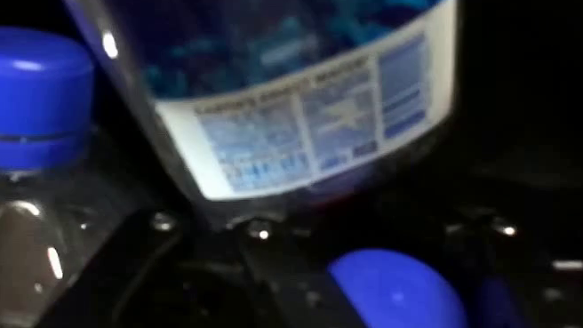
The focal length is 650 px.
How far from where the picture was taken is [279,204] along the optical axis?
0.129 metres

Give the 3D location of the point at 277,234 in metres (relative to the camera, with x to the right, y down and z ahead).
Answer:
(-0.003, 0.013, 0.126)

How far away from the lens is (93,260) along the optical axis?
114mm

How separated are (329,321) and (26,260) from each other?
0.071m

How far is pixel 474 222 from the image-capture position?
0.155 m

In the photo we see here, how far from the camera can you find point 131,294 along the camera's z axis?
0.104 metres

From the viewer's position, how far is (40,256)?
0.133 m

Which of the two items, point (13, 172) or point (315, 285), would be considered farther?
point (13, 172)

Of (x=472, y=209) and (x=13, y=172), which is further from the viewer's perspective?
(x=472, y=209)

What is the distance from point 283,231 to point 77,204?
4.6 cm

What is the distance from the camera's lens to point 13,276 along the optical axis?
132mm

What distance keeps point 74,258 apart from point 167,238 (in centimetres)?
2.7

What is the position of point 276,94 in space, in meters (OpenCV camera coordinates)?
(-0.003, -0.012, 0.111)

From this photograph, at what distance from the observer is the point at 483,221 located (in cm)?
15.1

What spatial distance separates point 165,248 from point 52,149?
0.119 feet

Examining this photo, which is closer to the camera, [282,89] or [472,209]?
[282,89]

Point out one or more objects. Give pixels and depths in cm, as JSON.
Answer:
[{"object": "linkage bars", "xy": [307, 303], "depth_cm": 9.8}]

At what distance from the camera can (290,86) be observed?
11.1 cm
